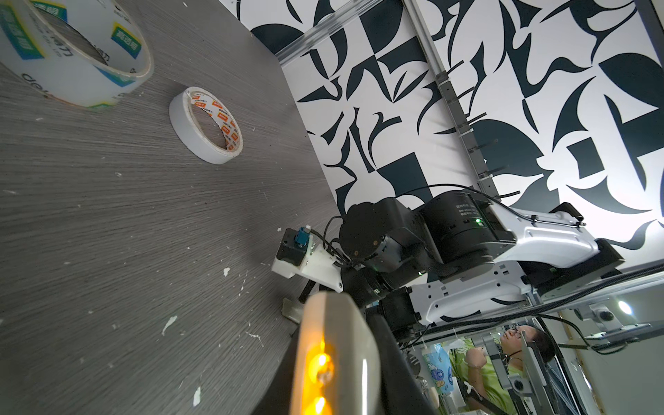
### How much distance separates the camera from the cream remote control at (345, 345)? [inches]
2.2 in

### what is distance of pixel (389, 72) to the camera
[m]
0.755 m

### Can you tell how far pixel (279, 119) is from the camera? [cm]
58.7 cm

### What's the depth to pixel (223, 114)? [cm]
34.2 cm

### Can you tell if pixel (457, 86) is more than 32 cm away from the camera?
Yep

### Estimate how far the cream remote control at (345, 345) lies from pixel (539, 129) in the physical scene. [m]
0.869 m

